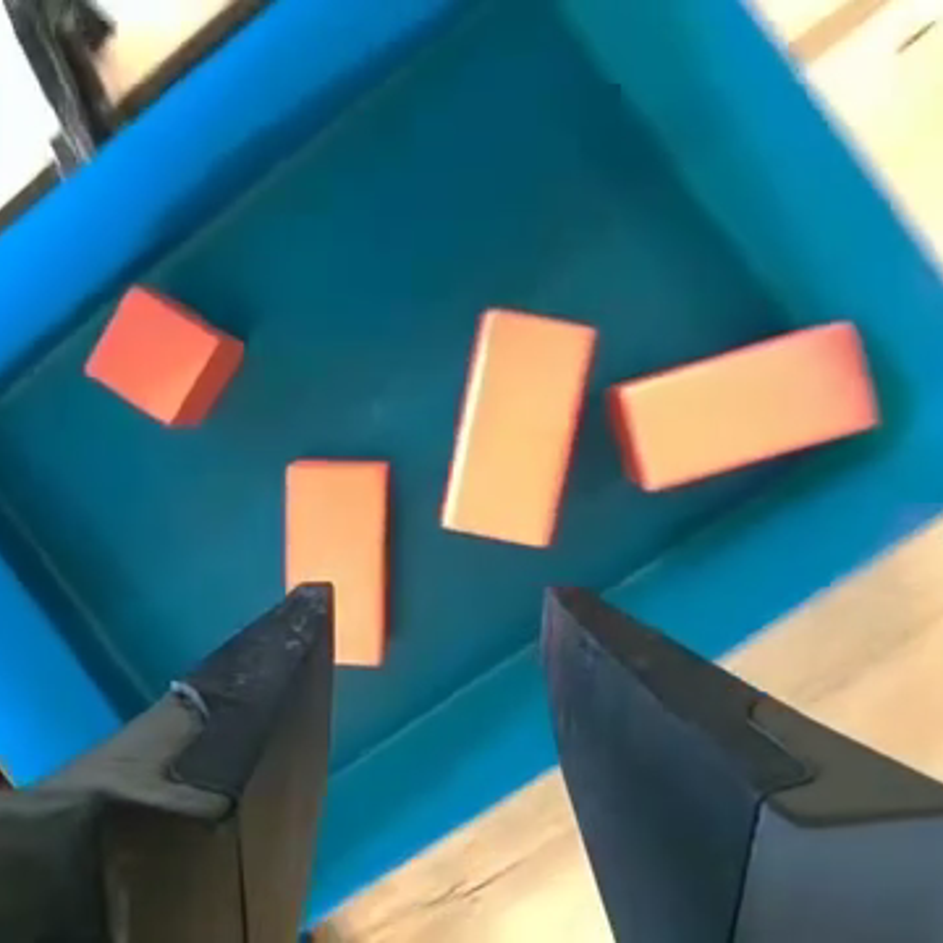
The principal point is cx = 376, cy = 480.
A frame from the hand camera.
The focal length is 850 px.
so where's the orange-red bar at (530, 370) relative to the camera? x, y, z please, in cm, axes x right, y down, z forward. [4.2, -2.9, 22.8]
